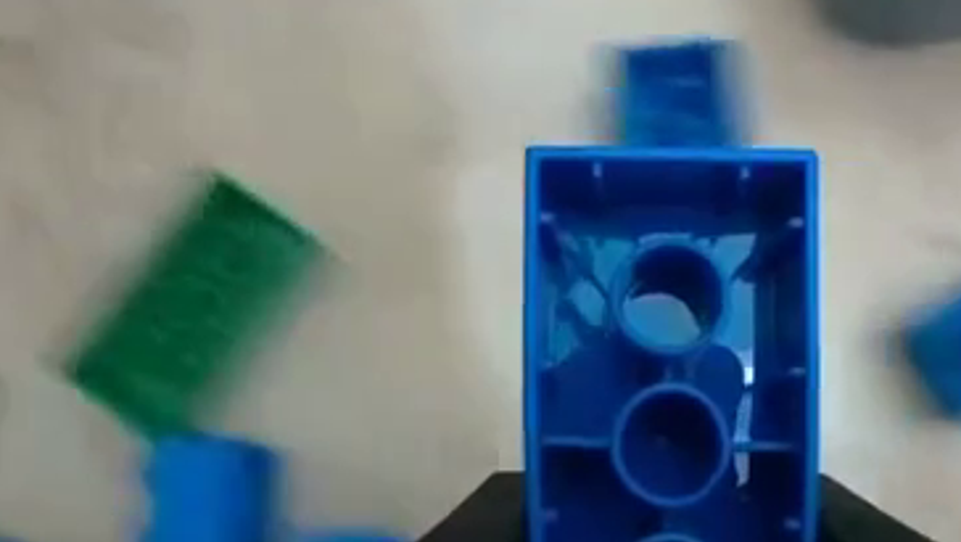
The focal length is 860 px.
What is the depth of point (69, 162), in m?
0.228
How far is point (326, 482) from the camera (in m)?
0.223
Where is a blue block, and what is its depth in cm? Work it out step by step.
Pixel: (632, 527)
Opposite edges: (526, 454), (817, 454)
Span in pixels = 817 - 526 = 291 px
Actual span ≈ 2.9 cm
Distance = focal length · actual span / span in pixels = 860 · 2.9 / 291 = 8.6 cm
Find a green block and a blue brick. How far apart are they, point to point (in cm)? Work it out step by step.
Green block: at (194, 315), depth ≈ 21.7 cm
Blue brick: at (209, 474), depth ≈ 20.1 cm
Difference across the image ≈ 4.0 cm
Depth difference = 21.7 - 20.1 = 1.6 cm
Straight-line distance = √(difference across the image² + depth difference²) = √(4.0² + 1.6²) = 4.3 cm
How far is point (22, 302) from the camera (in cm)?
22.2
